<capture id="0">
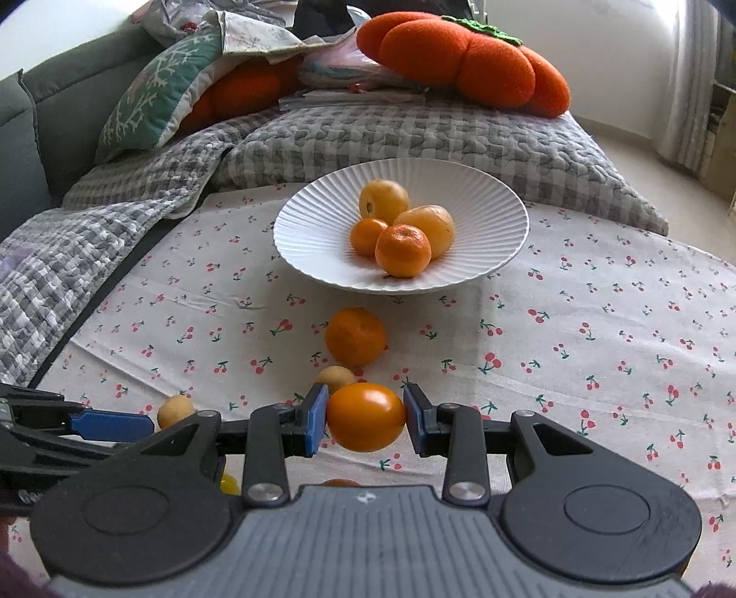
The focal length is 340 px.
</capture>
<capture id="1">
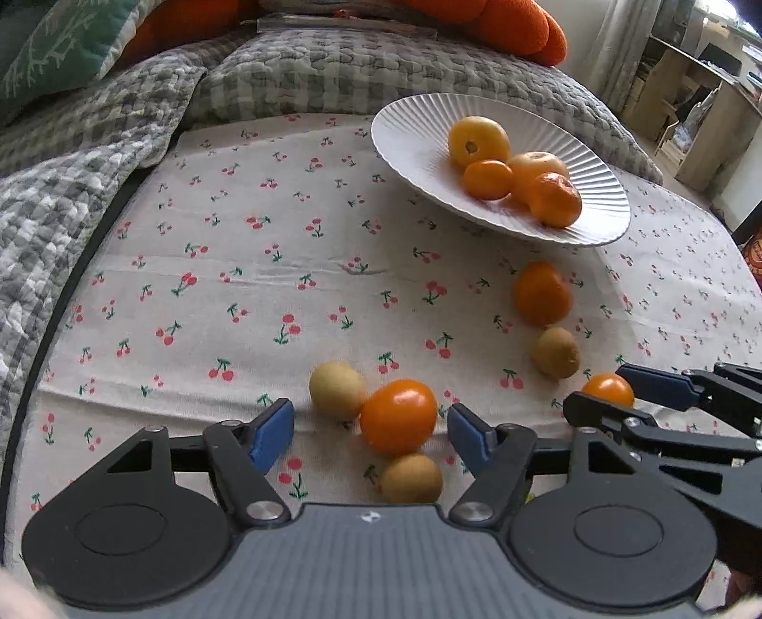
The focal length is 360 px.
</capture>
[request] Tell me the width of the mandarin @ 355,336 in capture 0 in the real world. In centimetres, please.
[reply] 3.7
